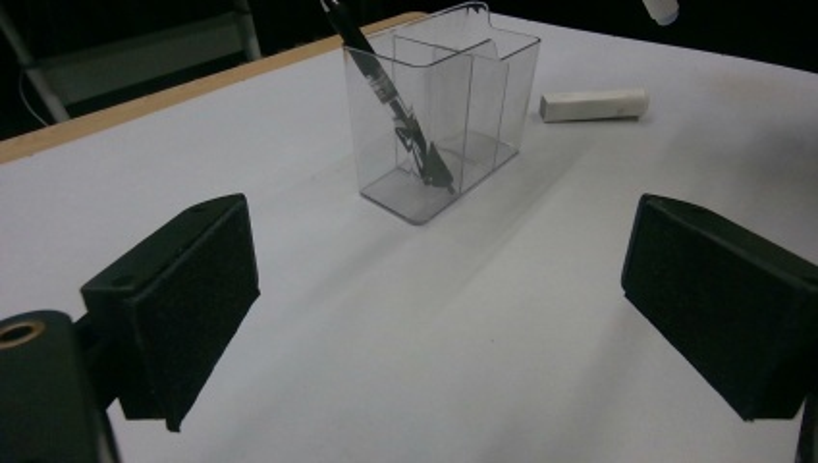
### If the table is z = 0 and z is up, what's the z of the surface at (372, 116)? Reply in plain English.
It's 65 millimetres up.

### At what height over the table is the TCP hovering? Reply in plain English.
I'd estimate 100 millimetres.

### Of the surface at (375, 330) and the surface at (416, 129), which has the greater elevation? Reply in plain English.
It's the surface at (416, 129).

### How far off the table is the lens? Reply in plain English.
It's 176 millimetres up.

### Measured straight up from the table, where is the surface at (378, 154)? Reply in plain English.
It's 40 millimetres up.

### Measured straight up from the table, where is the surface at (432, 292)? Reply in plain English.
It's 0 millimetres up.

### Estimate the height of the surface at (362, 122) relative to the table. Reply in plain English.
Its height is 59 millimetres.

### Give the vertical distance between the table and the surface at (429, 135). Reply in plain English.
Its height is 62 millimetres.

